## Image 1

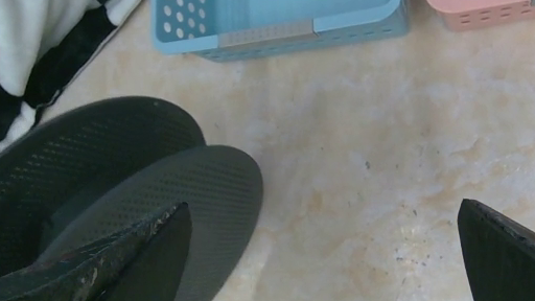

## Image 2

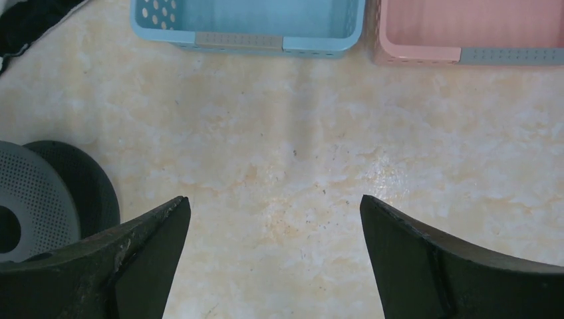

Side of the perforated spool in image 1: left.
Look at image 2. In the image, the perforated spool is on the left.
